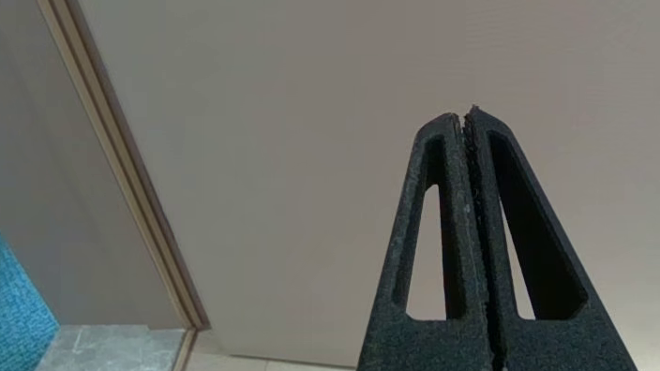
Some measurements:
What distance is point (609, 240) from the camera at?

67.1 centimeters.

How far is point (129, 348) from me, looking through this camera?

103.6 centimeters.

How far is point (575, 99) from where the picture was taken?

57.4 centimeters.

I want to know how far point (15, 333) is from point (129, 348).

23.8 centimeters.

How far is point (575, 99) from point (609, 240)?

19.4 centimeters.

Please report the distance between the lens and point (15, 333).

113.2 centimeters.

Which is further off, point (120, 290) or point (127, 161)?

Point (120, 290).

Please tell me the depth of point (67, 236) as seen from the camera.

94.8 centimeters.

